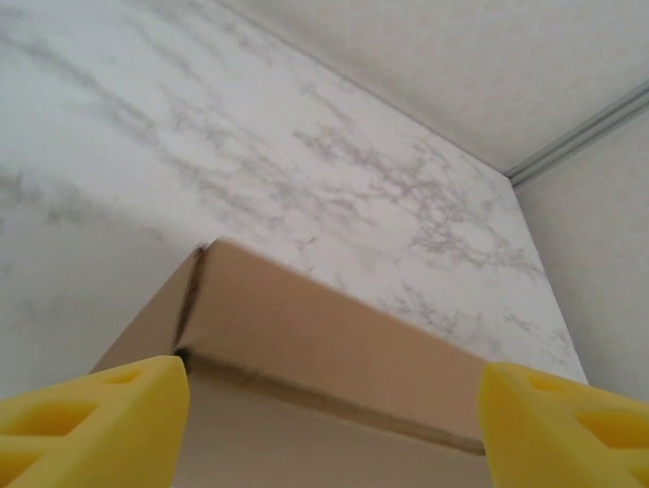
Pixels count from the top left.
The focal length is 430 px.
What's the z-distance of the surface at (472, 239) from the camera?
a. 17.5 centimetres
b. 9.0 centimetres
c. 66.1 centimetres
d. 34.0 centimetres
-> c
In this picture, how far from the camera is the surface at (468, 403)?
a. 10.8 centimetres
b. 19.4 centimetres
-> b
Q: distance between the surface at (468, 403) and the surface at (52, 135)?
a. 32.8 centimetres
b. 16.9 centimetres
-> a
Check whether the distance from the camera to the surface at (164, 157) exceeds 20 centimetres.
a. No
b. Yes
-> b
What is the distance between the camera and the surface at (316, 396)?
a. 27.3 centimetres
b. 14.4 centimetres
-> b
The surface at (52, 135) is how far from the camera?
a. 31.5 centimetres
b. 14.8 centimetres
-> a
